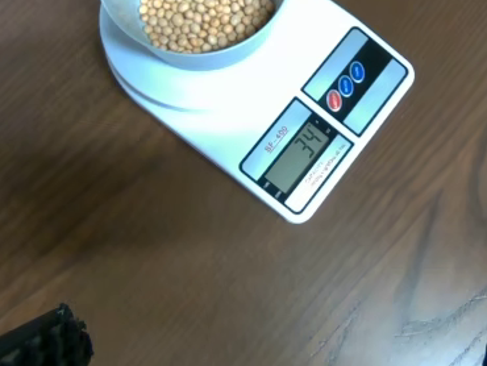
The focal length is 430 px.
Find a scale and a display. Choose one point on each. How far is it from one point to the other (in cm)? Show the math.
Scale: at (279, 115), depth ≈ 30.8 cm
Display: at (300, 154), depth ≈ 30.7 cm
Offset across the image ≈ 3.2 cm
Depth offset = 30.8 - 30.7 = 0.1 cm
Straight-line distance = √(offset across the image² + depth offset²) = √(3.2² + 0.1²) = 3.2 cm
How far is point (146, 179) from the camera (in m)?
0.317
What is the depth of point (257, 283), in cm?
30.7
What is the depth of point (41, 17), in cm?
33.7
